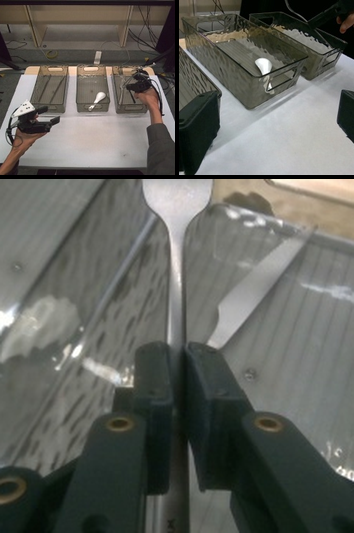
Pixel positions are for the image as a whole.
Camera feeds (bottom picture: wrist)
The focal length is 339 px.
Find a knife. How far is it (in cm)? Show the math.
Position in the image: (257, 290)
Edge pixels: (241, 281), (262, 297)
Span in the image = √((262 − 241)² + (297 − 281)²) = 26 px
Actual span ≈ 1.9 cm
Distance = focal length × actual span ÷ span in the image = 339 × 1.9 ÷ 26 = 24.8 cm
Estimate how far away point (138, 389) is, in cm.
7.4
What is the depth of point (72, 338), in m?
0.221
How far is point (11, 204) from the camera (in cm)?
28.7
